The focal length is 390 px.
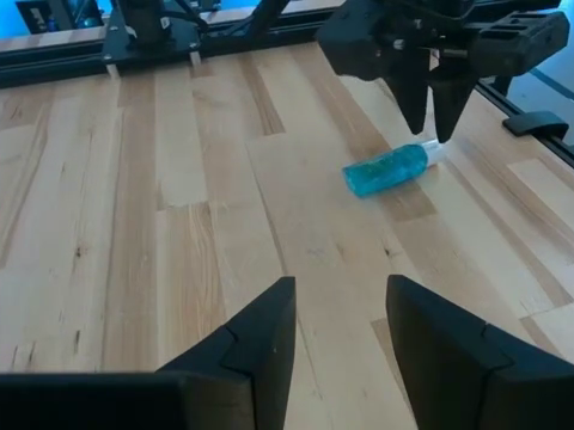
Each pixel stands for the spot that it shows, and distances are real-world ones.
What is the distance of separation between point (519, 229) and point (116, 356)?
0.973 ft

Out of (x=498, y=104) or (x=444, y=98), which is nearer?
(x=444, y=98)

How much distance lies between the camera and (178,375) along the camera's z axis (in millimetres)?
36

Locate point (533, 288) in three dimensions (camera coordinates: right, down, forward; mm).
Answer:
(167, 50, 250)

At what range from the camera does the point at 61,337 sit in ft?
0.833

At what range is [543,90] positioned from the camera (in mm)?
2049

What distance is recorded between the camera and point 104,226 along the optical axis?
32.3cm

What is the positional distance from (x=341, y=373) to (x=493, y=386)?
180mm

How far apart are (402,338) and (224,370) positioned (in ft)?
0.164

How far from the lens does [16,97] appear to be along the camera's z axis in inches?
19.50

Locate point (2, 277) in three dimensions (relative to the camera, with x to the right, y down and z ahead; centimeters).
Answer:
(-20.7, 4.6, 29.2)

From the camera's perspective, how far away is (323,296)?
259mm

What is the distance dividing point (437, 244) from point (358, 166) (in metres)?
0.092

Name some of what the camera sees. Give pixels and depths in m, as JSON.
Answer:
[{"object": "teal bottle", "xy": [385, 173], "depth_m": 0.317}]

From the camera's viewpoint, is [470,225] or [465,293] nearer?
[465,293]

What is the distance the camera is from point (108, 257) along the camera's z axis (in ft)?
0.980

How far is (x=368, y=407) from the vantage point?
0.207 m

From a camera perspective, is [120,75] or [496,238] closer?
[496,238]
